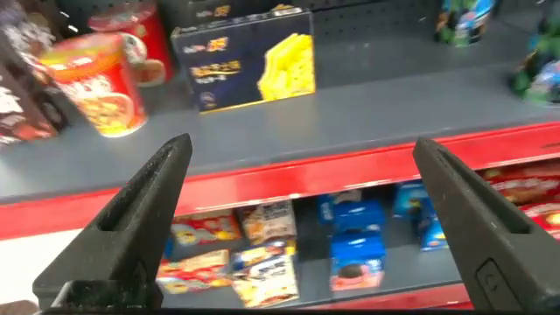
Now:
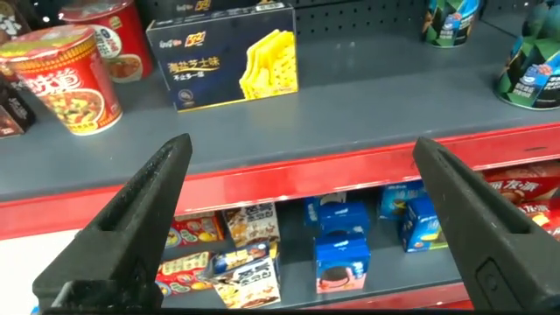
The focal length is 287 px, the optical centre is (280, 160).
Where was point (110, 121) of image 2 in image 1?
[138, 123]
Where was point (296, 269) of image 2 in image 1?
[314, 266]
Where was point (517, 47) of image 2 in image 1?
[533, 45]
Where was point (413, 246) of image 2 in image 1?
[428, 244]
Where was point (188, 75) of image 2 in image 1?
[210, 79]
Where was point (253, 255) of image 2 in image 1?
[270, 253]
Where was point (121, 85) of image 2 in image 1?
[144, 89]
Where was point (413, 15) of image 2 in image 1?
[427, 15]
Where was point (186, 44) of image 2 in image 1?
[210, 49]
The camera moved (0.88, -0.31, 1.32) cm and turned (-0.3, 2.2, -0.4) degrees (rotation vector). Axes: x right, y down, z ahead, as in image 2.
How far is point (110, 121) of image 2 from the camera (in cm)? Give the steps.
In image 1: (138, 123)
Lens distortion: small
Without the rotation = (138, 123) rotated by (0.3, -2.2, 0.4) degrees = (124, 120)
Disparity in x = 124 - 110 = 14 px
Pixels from centre = 124 - 280 = -156 px
Depth = (focal length · move right - pixels from centre · move ahead) / disparity = (287 · 0.88 - (-156) · 1.32) / 14 = (252.56 - (-205.92)) / 14 = 458.48 / 14 = 32.7 cm
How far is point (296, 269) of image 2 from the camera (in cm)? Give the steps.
In image 1: (314, 266)
Lens distortion: small
Without the rotation = (314, 266) rotated by (0.3, -2.2, 0.4) degrees = (302, 264)
Disparity in x = 302 - 296 = 6 px, too small to triangulate
Depth ≈ 58.4 cm
